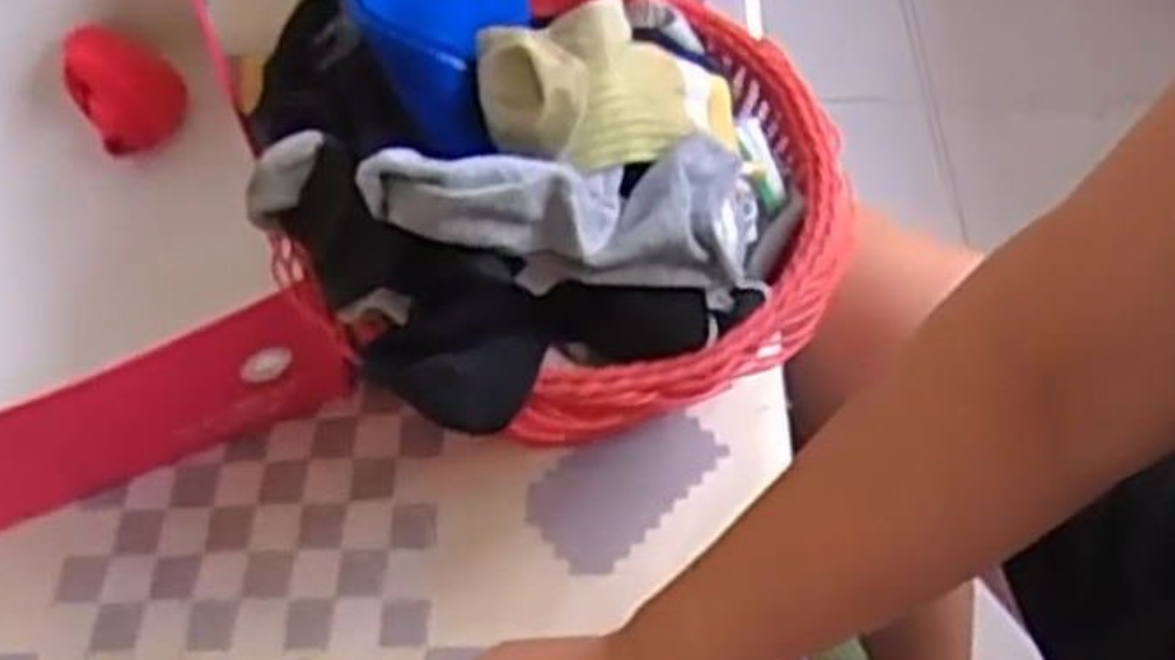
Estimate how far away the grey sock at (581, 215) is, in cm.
55.8
